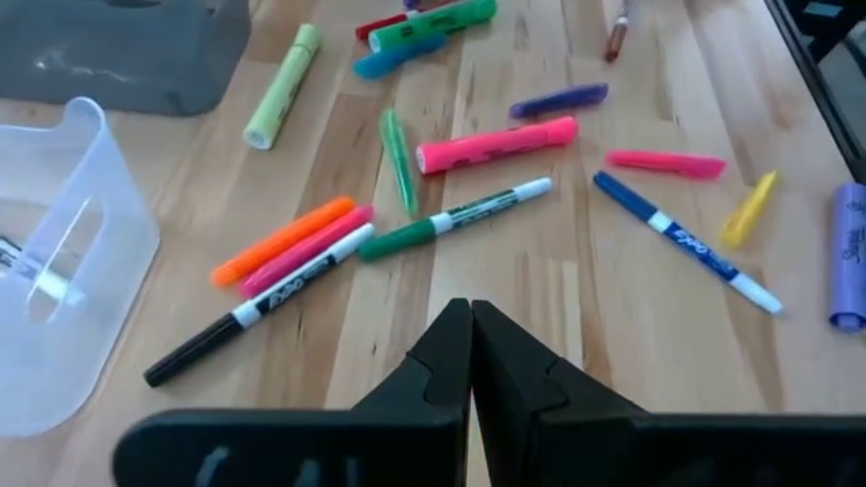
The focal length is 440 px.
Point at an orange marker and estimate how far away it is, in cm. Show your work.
Location: (253, 257)
Opposite edges: (212, 283), (349, 198)
Apparent span = √((349 - 212)² + (283 - 198)²) = 161 px
Actual span ≈ 8.9 cm
Distance from the camera = focal length × actual span / apparent span = 440 × 8.9 / 161 = 24.3 cm
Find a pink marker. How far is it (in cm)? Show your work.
Location: (320, 241)
Opposite edges: (241, 293), (370, 207)
Apparent span = √((370 - 241)² + (293 - 207)²) = 155 px
Actual span ≈ 8.8 cm
Distance from the camera = focal length × actual span / apparent span = 440 × 8.8 / 155 = 25.0 cm
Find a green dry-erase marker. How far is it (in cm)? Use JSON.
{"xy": [435, 20], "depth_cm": 36.0}
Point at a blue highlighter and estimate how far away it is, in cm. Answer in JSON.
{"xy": [383, 61], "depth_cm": 33.9}
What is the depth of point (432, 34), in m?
0.360
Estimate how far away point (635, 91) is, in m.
0.365
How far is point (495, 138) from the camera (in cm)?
29.7
